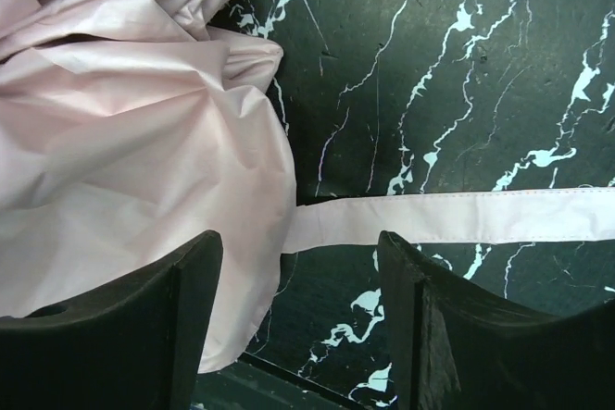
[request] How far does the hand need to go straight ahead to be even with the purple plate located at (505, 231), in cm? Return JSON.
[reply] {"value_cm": null}
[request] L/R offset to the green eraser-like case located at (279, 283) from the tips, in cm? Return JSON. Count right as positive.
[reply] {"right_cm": null}
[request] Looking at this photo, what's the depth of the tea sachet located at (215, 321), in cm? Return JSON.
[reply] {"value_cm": null}
